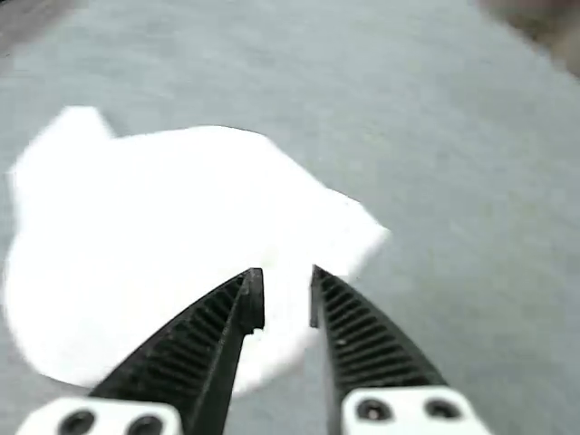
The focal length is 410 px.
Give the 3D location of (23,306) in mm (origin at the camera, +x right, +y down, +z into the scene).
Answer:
(-169, 62, 273)

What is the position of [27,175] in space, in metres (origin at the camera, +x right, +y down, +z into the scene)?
(-0.178, -0.026, 0.294)

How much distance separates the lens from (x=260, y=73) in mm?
310

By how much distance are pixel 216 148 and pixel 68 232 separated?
4.59 inches

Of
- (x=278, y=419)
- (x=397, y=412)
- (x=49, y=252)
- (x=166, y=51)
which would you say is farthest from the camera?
(x=166, y=51)

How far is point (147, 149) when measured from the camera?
298 millimetres

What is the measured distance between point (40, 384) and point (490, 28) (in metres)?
0.399

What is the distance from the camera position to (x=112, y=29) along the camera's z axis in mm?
325

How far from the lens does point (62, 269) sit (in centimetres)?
27.8

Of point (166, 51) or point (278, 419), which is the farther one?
point (166, 51)

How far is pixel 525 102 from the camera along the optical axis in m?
0.292

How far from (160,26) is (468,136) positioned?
0.806ft

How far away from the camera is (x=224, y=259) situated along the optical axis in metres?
0.275

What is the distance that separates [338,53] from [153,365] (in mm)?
278

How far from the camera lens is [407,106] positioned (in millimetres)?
295

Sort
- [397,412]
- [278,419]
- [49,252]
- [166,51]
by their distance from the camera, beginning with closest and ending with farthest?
[397,412] → [278,419] → [49,252] → [166,51]

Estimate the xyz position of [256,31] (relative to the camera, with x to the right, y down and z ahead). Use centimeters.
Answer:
(-1.8, -14.0, 31.9)

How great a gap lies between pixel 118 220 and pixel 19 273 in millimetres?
74

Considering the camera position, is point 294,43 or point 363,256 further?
point 294,43

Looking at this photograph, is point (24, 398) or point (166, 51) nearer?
point (24, 398)

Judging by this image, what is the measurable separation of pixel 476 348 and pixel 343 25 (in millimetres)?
245

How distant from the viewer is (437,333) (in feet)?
0.834

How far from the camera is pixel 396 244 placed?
27.0 cm
